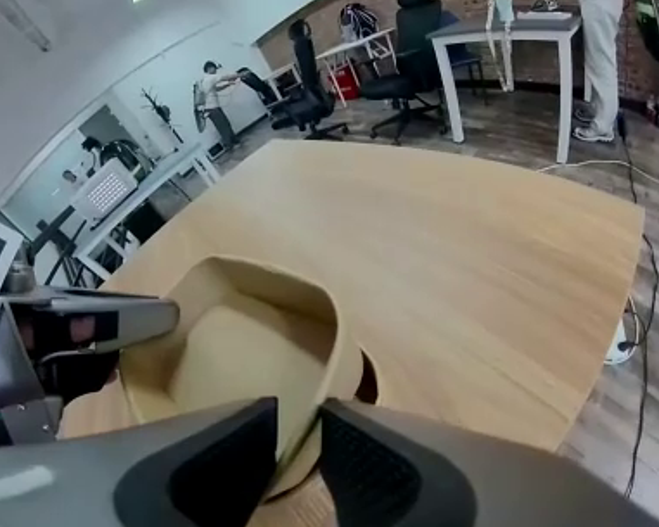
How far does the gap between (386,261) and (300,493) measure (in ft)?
0.665

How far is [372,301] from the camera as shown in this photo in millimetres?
222

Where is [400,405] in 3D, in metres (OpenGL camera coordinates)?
(0.049, -0.094, -0.159)

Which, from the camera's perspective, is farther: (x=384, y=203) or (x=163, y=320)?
(x=384, y=203)

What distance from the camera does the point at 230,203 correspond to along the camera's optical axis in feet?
1.605

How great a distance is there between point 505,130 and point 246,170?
1.858 m

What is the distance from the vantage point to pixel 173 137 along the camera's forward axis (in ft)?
12.211

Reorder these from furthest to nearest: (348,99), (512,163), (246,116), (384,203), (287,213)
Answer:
(246,116) > (348,99) > (512,163) > (287,213) > (384,203)

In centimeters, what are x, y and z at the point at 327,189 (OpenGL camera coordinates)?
(-0.2, 11.0, -37.7)

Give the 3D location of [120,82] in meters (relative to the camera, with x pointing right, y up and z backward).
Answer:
(-3.210, 2.930, -2.843)

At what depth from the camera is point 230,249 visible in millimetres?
370

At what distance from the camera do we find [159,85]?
10.644ft

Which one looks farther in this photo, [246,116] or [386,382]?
[246,116]

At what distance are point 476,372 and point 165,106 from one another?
4.848m

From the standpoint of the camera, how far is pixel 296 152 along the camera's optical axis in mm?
531

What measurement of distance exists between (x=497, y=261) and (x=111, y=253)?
321.4 centimetres

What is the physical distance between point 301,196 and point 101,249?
3012 millimetres

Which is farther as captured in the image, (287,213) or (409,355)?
(287,213)

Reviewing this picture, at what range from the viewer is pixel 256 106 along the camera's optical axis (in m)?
4.342

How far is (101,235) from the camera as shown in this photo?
50.61 inches

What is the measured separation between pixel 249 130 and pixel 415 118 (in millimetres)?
3418

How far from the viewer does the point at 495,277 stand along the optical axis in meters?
0.192

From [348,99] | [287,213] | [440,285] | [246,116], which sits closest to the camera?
[440,285]
